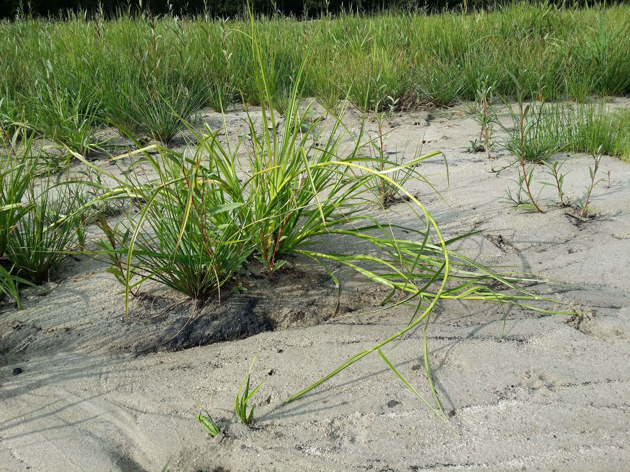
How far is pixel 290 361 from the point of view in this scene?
54.3 inches

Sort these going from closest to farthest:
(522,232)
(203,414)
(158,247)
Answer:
1. (203,414)
2. (158,247)
3. (522,232)

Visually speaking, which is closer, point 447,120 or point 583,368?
point 583,368

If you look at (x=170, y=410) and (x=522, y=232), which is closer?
(x=170, y=410)

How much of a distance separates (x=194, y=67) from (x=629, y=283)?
319cm

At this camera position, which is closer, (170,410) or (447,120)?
(170,410)

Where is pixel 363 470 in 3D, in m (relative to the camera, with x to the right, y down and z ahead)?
(0.11, 0.52, 1.06)

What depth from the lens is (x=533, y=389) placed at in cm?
124

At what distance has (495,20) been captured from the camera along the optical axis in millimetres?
4598

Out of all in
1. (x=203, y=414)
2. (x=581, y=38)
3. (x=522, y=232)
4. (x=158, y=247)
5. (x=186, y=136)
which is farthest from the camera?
(x=581, y=38)

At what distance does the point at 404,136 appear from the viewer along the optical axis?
124 inches

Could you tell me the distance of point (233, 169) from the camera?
178 cm

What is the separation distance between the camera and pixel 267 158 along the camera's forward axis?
2.09 metres

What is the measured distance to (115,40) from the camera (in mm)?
3967

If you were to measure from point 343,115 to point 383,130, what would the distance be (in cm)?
33

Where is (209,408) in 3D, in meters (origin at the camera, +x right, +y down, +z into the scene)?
(-0.27, 0.44, 1.23)

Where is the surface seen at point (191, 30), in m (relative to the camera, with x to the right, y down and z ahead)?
(-1.17, -1.95, 4.55)

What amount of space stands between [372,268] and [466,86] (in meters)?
2.38

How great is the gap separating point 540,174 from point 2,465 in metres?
2.49

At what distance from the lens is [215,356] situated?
1.42 metres

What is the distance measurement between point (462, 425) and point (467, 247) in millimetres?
921

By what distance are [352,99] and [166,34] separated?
1.94 metres

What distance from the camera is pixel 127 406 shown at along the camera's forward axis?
1241 millimetres
